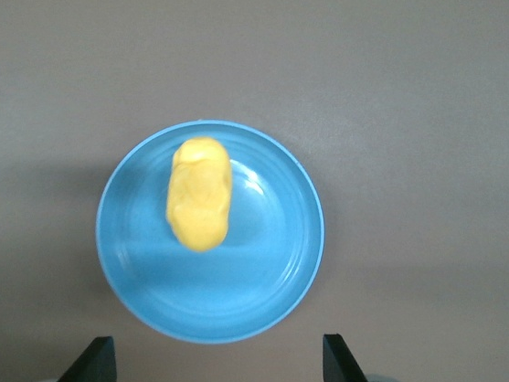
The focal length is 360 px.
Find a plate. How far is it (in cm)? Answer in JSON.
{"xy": [223, 294], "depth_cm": 33.2}
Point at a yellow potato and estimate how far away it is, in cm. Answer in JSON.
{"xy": [200, 182], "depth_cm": 26.6}
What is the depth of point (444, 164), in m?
0.32
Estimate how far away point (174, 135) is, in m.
0.30
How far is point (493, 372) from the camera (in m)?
0.35
